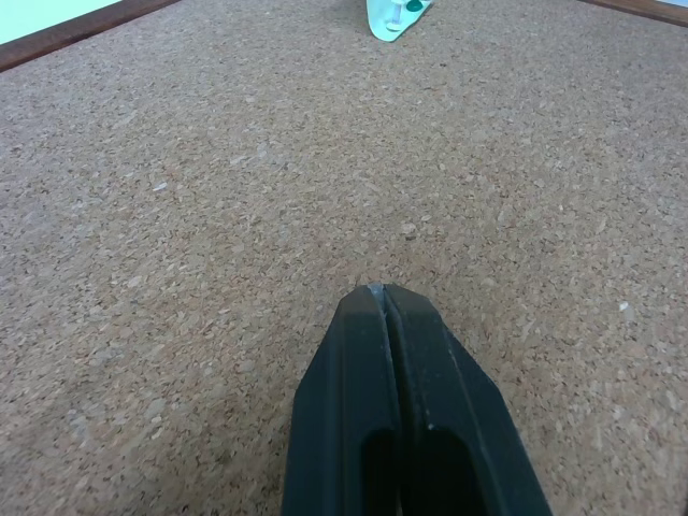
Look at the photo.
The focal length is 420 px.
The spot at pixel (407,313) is 0.017 m above the table.
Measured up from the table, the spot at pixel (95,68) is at 0.000 m.
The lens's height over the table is 0.090 m.
